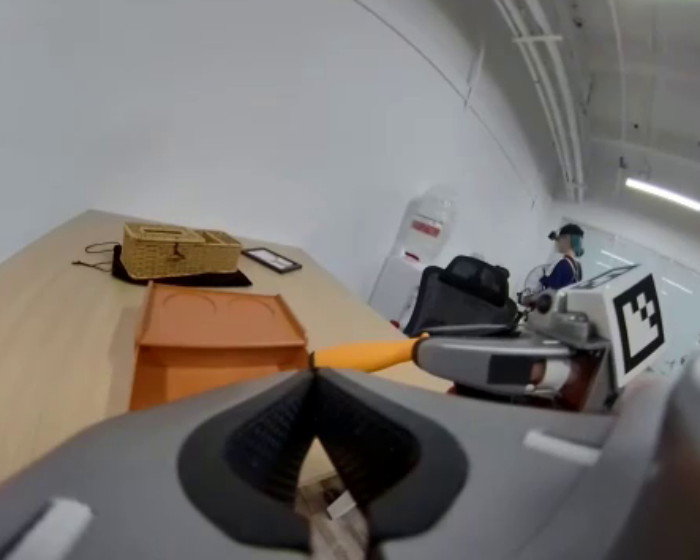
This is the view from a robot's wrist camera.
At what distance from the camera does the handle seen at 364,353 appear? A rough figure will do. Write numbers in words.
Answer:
One hundred eighty-three millimetres.
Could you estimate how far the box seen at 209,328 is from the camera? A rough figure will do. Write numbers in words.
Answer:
Two hundred ninety-three millimetres.
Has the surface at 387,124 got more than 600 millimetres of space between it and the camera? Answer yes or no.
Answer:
Yes.
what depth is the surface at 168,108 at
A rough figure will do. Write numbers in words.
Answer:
Five hundred ninety-two millimetres.
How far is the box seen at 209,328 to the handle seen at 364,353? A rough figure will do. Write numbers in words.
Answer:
Two hundred thirty-two millimetres.
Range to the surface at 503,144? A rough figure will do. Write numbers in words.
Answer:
One thousand nine hundred three millimetres.
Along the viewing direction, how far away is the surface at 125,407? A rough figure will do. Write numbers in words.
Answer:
One hundred eighty-six millimetres.
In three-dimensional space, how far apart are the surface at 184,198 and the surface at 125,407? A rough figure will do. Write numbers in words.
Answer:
Eight hundred seventy-five millimetres.
